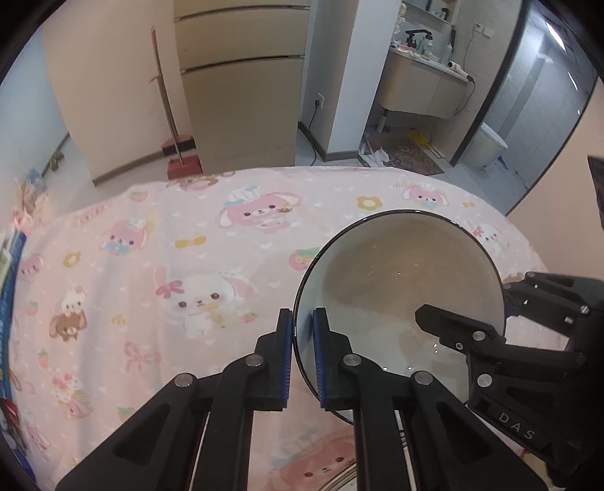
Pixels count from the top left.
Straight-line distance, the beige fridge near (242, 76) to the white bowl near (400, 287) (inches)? Straight line: 38.9in.
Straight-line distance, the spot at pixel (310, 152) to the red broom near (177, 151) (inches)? Straight line: 33.6in.
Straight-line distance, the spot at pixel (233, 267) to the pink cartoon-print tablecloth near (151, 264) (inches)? Straight line: 3.6in.
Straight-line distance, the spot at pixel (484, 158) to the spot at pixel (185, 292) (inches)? Straight line: 101.9in.
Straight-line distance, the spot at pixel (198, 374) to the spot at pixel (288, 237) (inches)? Straight line: 6.2in.
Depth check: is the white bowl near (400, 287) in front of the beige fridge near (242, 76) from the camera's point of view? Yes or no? Yes.
